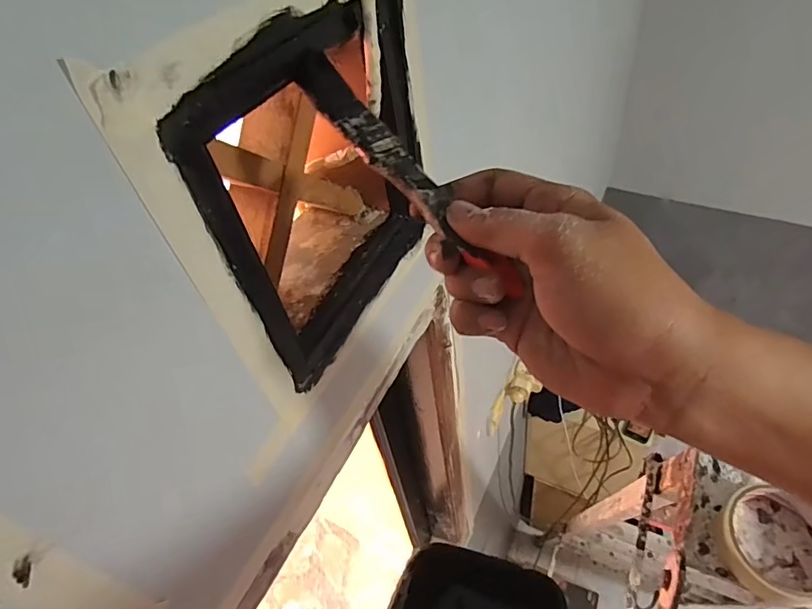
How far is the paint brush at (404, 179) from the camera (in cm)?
26.0
